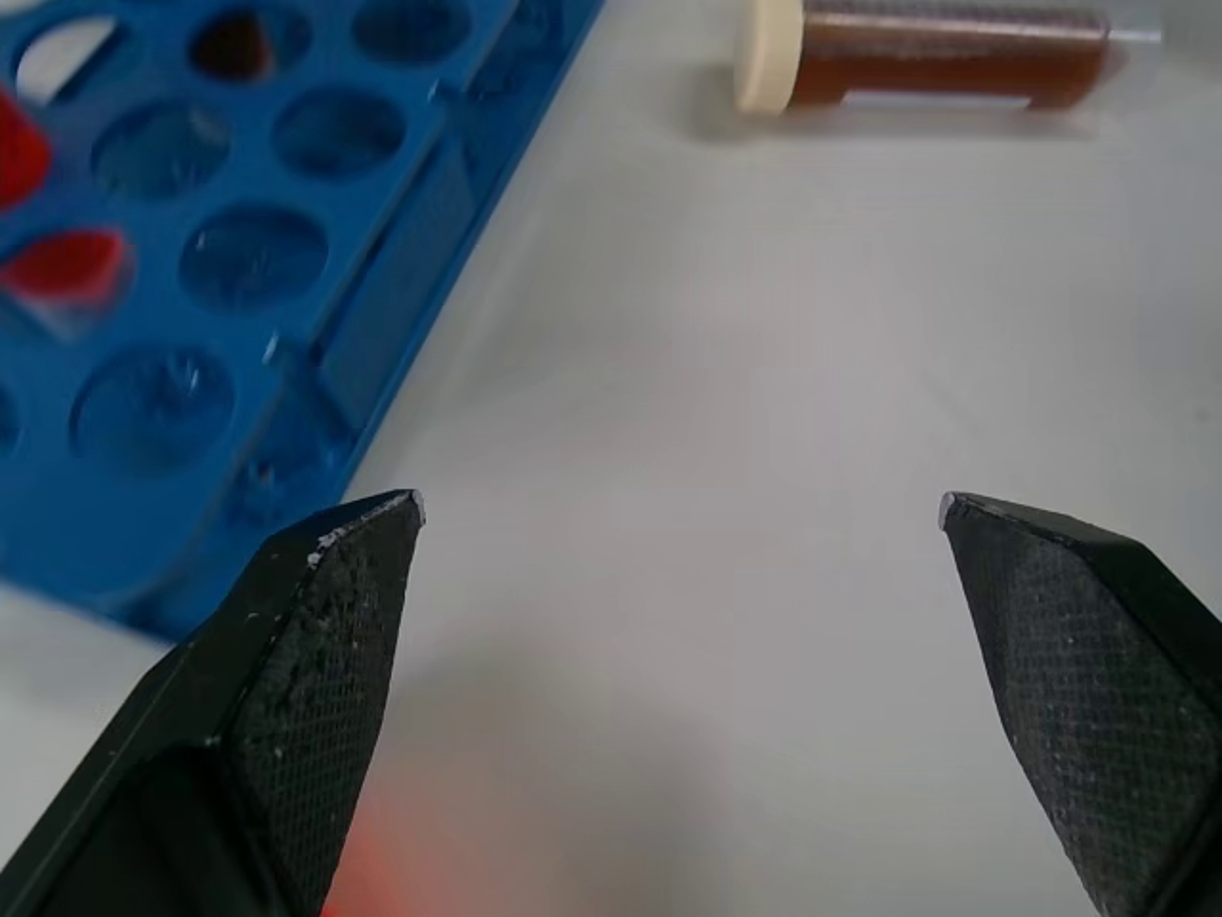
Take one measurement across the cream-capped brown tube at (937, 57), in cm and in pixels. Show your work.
Real size ~ 10.5 cm
Endpoints: (739, 57), (1108, 57)
Apparent size = 1108 - 739 = 369 px
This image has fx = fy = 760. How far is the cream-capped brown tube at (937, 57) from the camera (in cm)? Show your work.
Depth = focal length * real size / apparent size = 760 * 10.5 / 369 = 21.6 cm
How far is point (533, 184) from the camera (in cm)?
21.3
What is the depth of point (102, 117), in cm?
15.4
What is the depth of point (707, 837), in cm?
14.2
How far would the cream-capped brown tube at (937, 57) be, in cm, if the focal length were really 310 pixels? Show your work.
Depth = focal length * real size / apparent size = 310 * 10.5 / 369 = 8.8 cm
